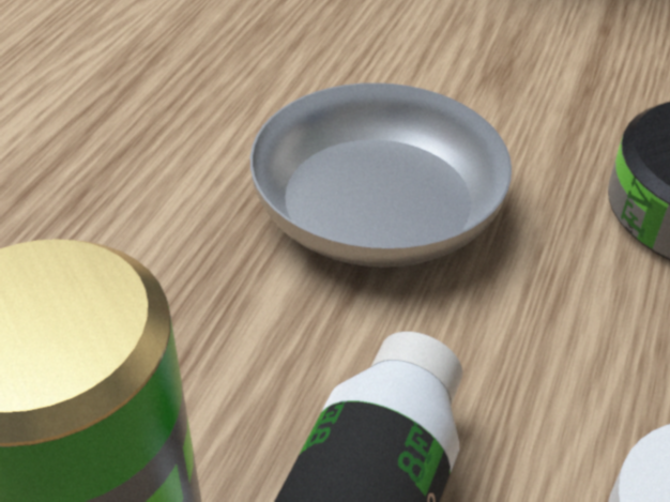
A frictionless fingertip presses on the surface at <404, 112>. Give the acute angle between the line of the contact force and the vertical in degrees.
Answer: 58 deg
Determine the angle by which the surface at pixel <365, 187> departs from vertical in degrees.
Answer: 90 deg
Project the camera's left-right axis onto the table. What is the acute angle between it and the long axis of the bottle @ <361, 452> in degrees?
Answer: 67 deg
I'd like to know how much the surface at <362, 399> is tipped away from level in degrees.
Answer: 21 deg
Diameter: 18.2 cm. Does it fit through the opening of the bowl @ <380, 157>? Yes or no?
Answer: no
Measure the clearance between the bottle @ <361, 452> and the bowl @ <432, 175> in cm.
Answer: 4.4 cm
